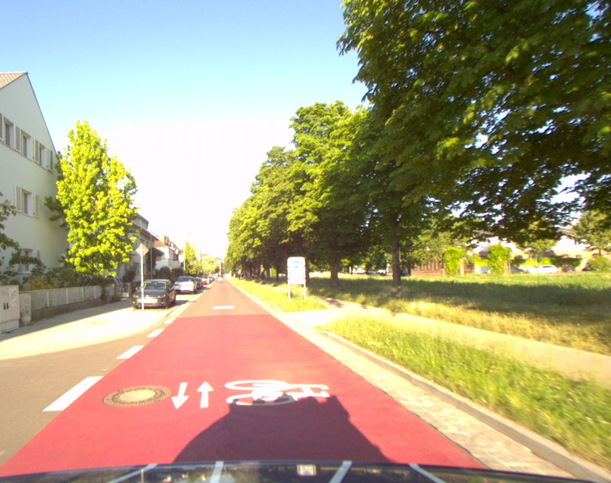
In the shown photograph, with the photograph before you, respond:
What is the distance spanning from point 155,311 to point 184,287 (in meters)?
14.3

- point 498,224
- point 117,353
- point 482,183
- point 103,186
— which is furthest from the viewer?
point 103,186

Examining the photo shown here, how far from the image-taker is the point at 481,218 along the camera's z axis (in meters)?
14.0

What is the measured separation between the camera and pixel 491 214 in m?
13.6

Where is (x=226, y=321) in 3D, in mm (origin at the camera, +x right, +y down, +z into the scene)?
(-2955, 2885, 13126)

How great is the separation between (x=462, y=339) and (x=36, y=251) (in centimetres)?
1878

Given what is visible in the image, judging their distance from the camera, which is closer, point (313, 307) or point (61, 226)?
point (313, 307)

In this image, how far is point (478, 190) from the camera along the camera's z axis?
12443 mm

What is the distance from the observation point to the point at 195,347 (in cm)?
835

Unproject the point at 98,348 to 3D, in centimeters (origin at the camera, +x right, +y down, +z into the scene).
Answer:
(-541, 277, 870)

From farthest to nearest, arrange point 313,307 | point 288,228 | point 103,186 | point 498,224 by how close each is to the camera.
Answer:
1. point 288,228
2. point 103,186
3. point 313,307
4. point 498,224

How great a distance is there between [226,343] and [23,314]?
722 centimetres

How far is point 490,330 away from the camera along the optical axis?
34.2 feet

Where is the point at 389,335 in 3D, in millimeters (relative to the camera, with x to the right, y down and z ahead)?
(1746, 2159, 9049)

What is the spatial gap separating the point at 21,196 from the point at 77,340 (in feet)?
36.7

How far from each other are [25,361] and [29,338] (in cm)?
261

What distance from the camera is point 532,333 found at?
973 cm

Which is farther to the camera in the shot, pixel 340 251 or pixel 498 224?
pixel 340 251

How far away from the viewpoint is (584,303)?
1594 centimetres

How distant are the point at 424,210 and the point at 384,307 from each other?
4.39m

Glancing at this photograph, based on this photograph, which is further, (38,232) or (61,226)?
(61,226)

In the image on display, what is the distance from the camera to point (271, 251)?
48649mm

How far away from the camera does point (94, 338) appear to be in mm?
9707
